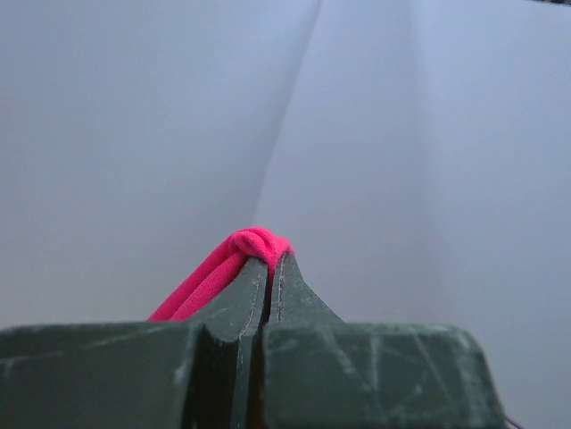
- distance to pixel (x=434, y=167) minus distance to pixel (x=292, y=290) (inches): 20
- depth of pixel (x=325, y=140) (inches): 25
- Euclidean pixel (x=24, y=239)–pixel (x=292, y=290) (inches): 21
- more remote of pixel (x=38, y=71) and pixel (x=434, y=242): pixel (x=434, y=242)
